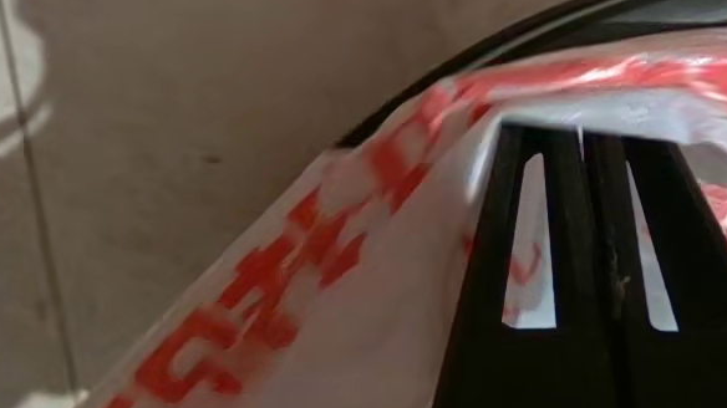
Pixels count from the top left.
Relative to the camera, the point at (47, 258) sits at a depth of 398 mm.
The distance of the point at (212, 123) from the point at (47, 258) is about 94 mm.
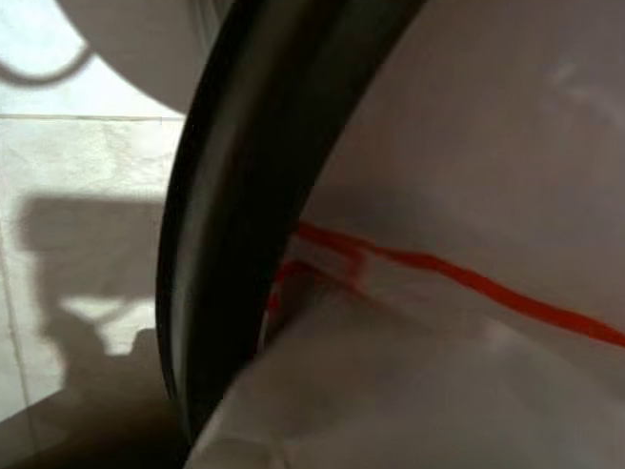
Relative to the camera, the point at (64, 24) sits at a depth of 313 mm.
The distance of the point at (150, 193) from the point at (165, 141) is about 39 mm.
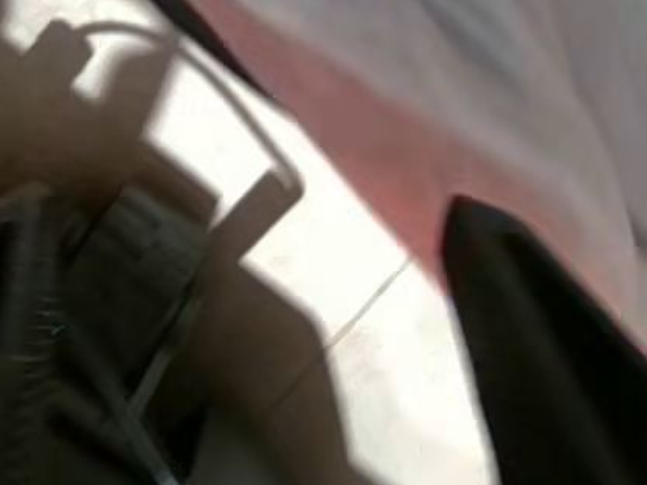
Relative to the camera, the point at (404, 445) sits at a depth of 611 mm.
The distance of the point at (132, 459) from the point at (121, 208) is about 145 mm.
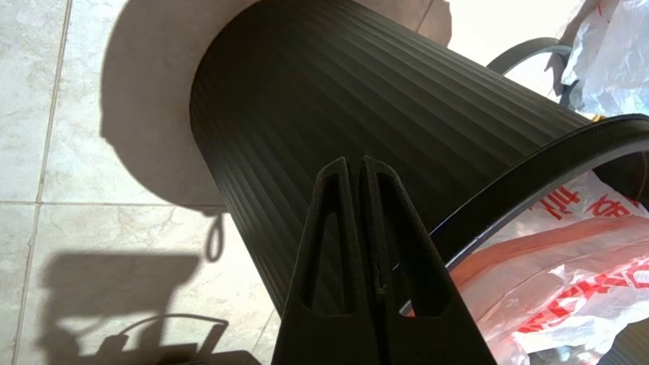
Relative to the camera, the point at (558, 123) sits at a depth of 211 mm.
The distance of the point at (612, 147) from the point at (91, 125) is about 341 mm.
